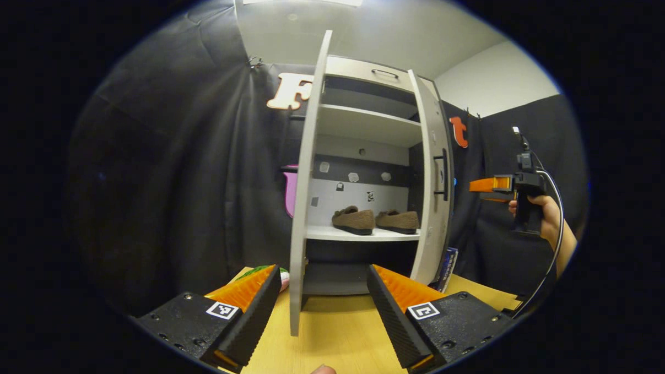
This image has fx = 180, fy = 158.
Work out how far the spot at pixel (277, 255) is from the camera's viewpoint. -> 77.1 cm
In this picture, how far from the camera is the spot at pixel (336, 200)? -> 74.8 cm
What's the range from the camera to the spot at pixel (352, 111)? -> 54.5 cm
Work out how far the spot at pixel (367, 244) is from the camera's viewpoint. -> 73.2 cm
I want to know how far the spot at pixel (376, 296) is from the camera. -> 10.8 cm
How far is the spot at pixel (208, 125) from me, looking through this camera? -> 53.0 cm
How far is the spot at pixel (320, 198) from where the picture was taken? -> 74.0 cm
